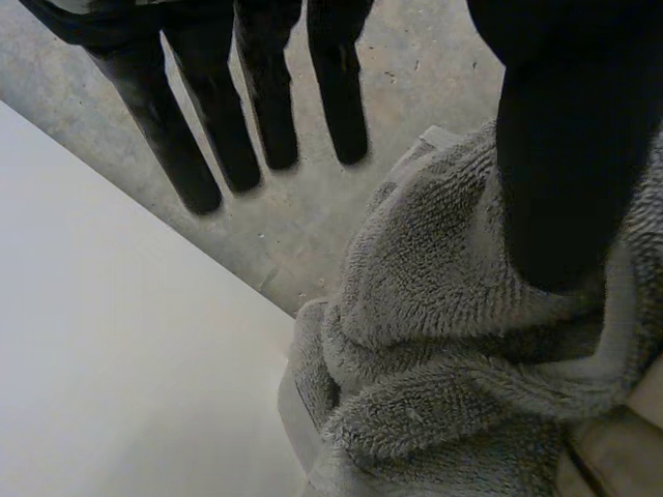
Is pixel (409, 30) nearer to the camera than pixel (42, 398), or the other way round?
=> pixel (42, 398)
Find the depth of pixel (66, 106). Report lengths in cm.
=> 44.7 centimeters
So how far away from us is pixel (121, 477) in this picture? Report lengths in cm.
=> 24.0 centimeters
I need to know which is nearer the camera, pixel (9, 330) or pixel (87, 126).
=> pixel (9, 330)
Estimate the distance between the camera and pixel (414, 133). Report lengths in cm.
=> 46.5 centimeters
Could you tell me how far apart pixel (121, 477) and pixel (9, 330) really are? Report lengths in cm.
=> 13.0 centimeters
